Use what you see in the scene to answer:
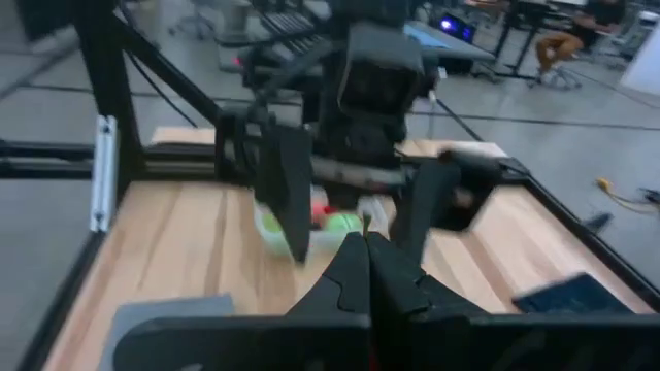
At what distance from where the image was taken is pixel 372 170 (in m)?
0.224

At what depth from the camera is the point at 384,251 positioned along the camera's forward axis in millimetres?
89

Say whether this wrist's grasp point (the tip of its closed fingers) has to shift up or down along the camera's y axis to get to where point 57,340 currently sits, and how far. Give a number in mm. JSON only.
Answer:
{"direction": "down", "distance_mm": 127}

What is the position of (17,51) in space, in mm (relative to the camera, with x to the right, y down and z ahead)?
(-2806, -1214, 2964)

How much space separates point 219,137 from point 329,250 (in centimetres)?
27.8

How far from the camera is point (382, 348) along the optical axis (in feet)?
0.250

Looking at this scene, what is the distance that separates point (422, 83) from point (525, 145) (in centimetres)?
328.4

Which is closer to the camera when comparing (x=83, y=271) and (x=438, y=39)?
(x=83, y=271)

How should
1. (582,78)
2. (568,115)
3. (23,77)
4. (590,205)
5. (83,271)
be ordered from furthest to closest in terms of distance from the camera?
(582,78) → (568,115) → (23,77) → (590,205) → (83,271)

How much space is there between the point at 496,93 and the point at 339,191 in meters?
4.594

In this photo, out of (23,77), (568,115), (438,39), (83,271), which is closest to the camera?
(83,271)

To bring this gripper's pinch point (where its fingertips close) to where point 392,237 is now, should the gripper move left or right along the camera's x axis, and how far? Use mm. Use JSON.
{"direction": "right", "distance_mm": 28}

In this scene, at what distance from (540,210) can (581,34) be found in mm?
5087

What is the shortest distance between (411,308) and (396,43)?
17.8cm

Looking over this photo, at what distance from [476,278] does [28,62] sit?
12.494 ft

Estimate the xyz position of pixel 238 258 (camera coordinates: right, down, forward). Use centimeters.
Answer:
(-11.7, 9.1, 42.4)

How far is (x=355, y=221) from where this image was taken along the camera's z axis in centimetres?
45.4

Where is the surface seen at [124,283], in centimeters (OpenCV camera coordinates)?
(-23.1, 10.8, 37.0)

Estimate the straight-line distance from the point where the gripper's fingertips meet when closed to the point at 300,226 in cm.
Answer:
6.3

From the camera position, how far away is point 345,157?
22.2 cm

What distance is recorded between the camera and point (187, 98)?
447mm

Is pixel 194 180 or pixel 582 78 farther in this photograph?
pixel 582 78

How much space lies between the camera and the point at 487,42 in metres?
4.819

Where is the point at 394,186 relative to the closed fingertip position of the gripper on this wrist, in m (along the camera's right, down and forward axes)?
(0.032, -0.019, 0.117)

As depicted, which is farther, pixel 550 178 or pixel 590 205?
pixel 550 178

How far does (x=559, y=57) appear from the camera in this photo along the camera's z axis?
13.495 feet

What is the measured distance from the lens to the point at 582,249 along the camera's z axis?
0.545m
